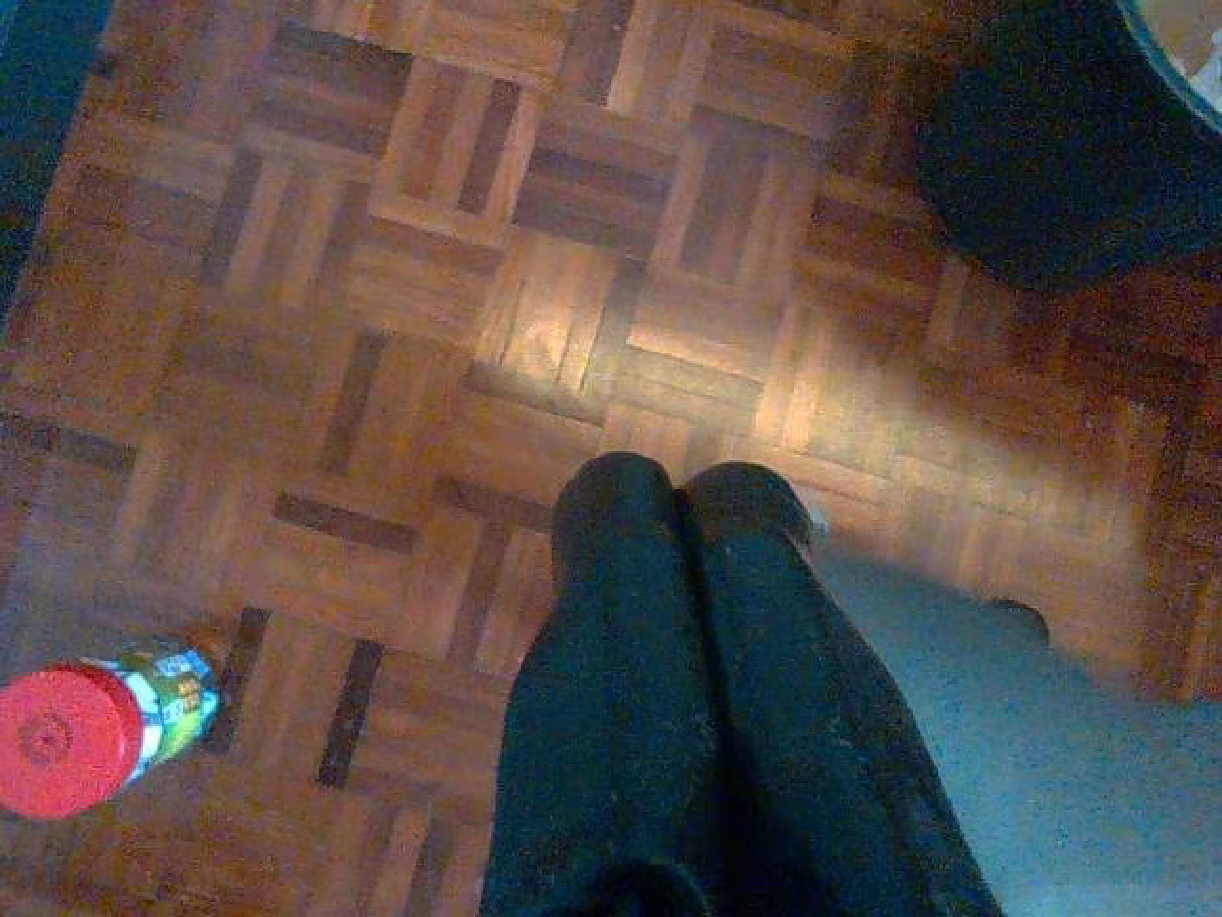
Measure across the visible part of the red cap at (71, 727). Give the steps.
Real size ~ 9.6 cm
Edges: (71, 663), (71, 812)
Apparent size = 812 - 663 = 149 px
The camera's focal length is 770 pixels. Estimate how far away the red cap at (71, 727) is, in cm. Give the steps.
Distance from the camera = focal length * real size / apparent size = 770 * 9.6 / 149 = 49.6 cm
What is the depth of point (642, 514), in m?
0.08
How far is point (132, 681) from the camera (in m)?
0.54
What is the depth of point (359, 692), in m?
0.63
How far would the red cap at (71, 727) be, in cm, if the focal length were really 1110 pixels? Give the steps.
Distance from the camera = focal length * real size / apparent size = 1110 * 9.6 / 149 = 71.5 cm
